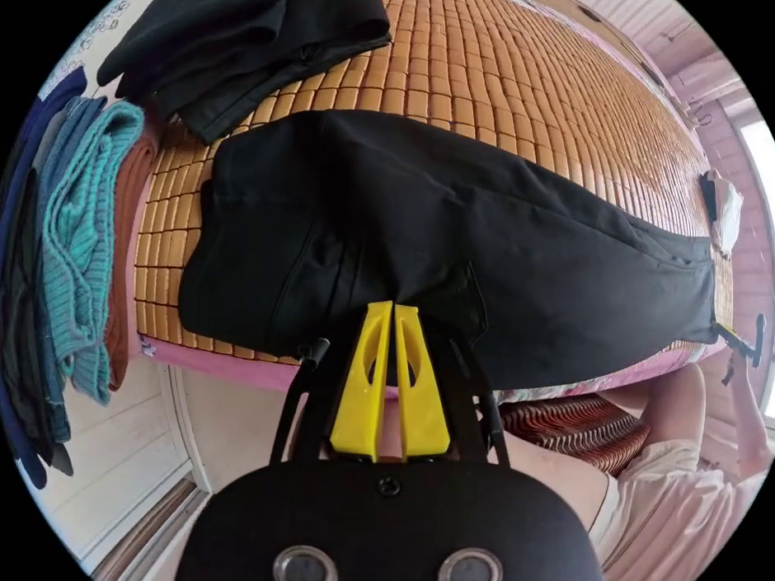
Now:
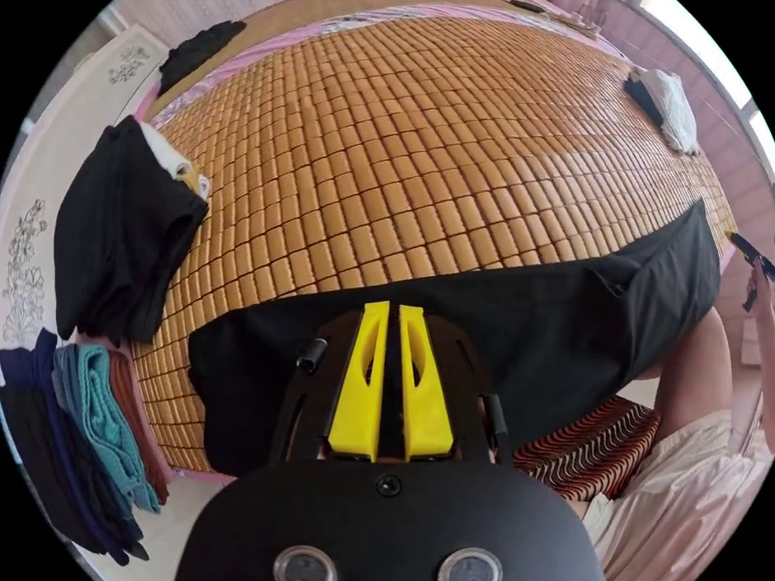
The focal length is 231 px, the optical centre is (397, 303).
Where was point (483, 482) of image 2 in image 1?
on the gripper
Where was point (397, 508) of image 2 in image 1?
on the gripper
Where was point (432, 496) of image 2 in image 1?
on the gripper
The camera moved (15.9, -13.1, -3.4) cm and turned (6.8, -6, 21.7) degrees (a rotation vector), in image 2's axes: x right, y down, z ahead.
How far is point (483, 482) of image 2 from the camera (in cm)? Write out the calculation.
In image 1: it moves with the camera, so can't triangulate
Depth ≈ 4.5 cm
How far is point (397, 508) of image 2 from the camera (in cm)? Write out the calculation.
In image 1: it moves with the camera, so can't triangulate
Depth ≈ 4.0 cm
